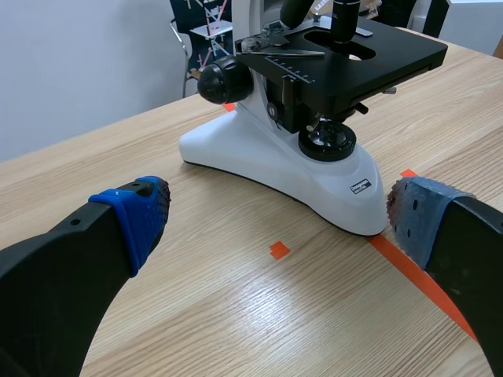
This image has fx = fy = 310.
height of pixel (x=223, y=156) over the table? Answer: About 4.1 cm
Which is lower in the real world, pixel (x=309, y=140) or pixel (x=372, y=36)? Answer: Pixel (x=309, y=140)
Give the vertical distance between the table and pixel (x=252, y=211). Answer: About 0.0 cm
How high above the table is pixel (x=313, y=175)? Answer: About 6.3 cm
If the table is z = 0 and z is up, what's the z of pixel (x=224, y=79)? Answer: About 13.6 cm
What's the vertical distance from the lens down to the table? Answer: About 29.8 cm
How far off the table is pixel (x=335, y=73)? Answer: About 18.5 cm
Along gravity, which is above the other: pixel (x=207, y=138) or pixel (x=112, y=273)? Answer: Pixel (x=112, y=273)
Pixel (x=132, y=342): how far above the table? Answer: About 0.0 cm
